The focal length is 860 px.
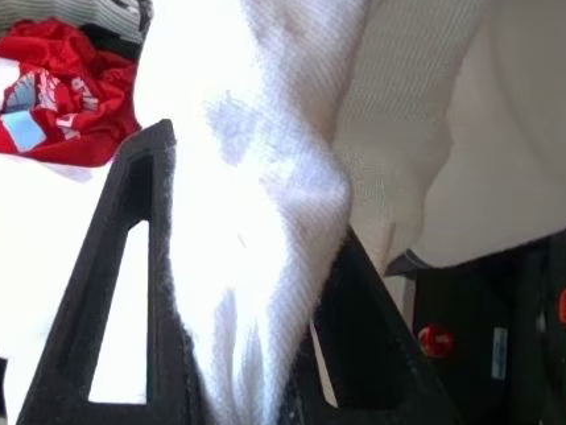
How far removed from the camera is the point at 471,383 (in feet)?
2.30

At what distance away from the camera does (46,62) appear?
0.63 metres

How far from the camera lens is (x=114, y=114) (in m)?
0.61

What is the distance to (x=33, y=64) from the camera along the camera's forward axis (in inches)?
25.04
